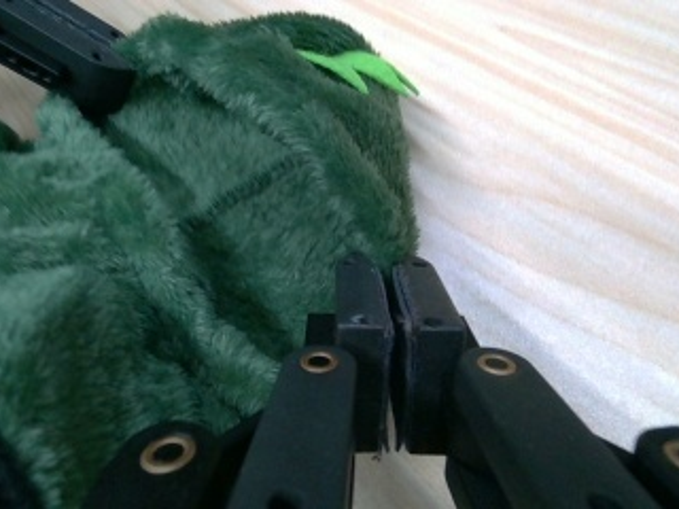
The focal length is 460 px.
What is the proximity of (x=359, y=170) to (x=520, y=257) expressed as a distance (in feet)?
0.203

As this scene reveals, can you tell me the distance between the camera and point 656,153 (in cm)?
14.0

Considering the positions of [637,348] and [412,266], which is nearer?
[412,266]

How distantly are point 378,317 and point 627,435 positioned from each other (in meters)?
0.076

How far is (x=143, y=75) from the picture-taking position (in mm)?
146

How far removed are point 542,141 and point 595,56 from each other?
0.043 metres

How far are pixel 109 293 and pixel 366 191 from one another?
0.176 ft

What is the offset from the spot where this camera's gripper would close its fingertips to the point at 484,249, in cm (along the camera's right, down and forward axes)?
(3.5, -0.8, 2.2)

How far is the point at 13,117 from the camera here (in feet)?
0.650

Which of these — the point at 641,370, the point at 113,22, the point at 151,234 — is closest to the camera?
the point at 151,234

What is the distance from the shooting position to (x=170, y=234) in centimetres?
9.4

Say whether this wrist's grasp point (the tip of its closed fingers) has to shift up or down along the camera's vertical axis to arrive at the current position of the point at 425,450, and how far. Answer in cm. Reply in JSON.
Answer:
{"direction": "down", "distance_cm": 2.6}

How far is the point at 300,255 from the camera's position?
103 mm

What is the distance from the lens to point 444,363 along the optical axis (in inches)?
2.87

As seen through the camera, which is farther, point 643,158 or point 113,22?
point 113,22

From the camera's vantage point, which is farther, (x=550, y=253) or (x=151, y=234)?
(x=550, y=253)

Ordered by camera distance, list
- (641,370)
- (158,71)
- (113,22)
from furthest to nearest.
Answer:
1. (113,22)
2. (158,71)
3. (641,370)

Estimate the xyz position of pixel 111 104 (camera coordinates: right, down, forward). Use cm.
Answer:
(-7.7, -5.0, 15.4)

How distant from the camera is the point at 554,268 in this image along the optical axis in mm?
129

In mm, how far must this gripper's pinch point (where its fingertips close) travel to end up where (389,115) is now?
43

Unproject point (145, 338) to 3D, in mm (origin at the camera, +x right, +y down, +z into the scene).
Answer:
(-37, 16, 87)

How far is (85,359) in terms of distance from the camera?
0.256 feet

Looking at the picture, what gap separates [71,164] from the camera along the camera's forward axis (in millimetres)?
105

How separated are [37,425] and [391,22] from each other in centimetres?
18.2

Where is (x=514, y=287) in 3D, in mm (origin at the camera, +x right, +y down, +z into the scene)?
(48, 9, 128)

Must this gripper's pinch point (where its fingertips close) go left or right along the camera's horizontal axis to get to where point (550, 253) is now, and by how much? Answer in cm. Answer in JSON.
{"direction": "right", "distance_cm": 5.2}
